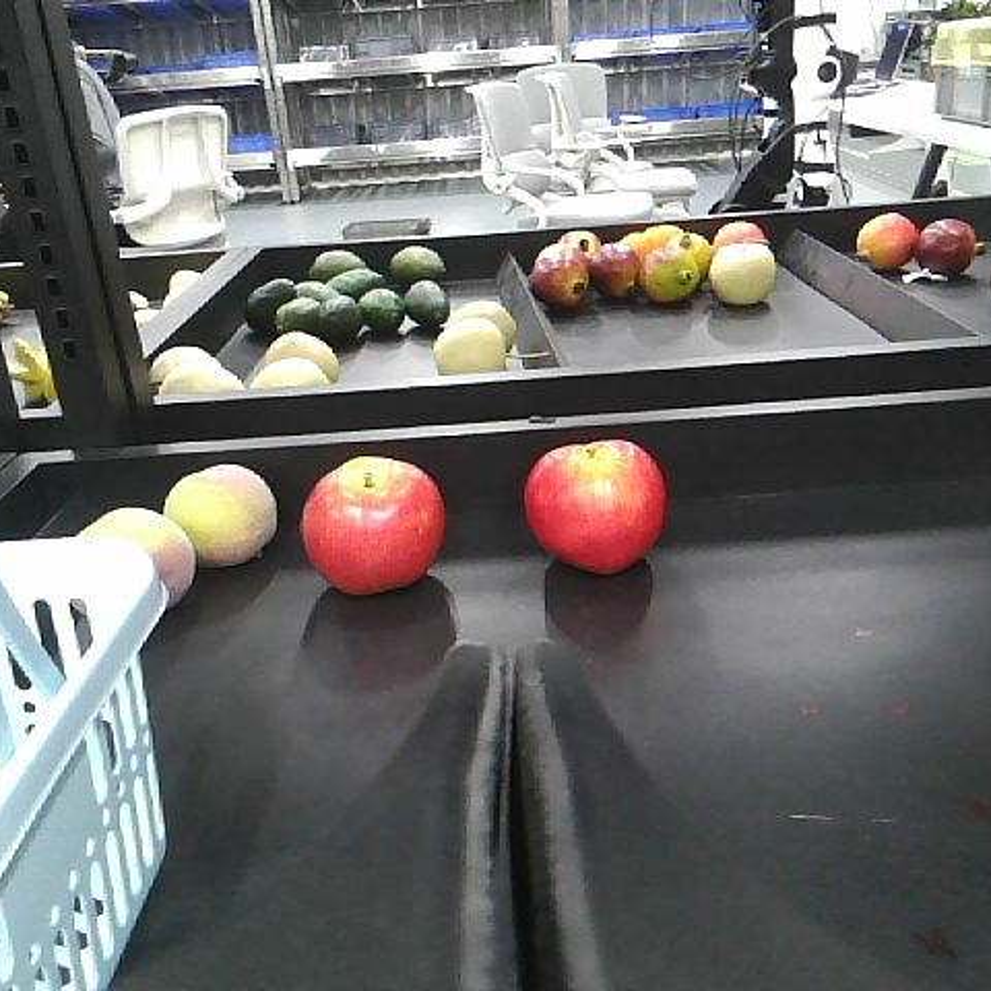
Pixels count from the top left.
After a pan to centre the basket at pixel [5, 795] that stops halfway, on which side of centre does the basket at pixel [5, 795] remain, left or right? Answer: left
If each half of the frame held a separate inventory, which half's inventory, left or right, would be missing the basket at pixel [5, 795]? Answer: right
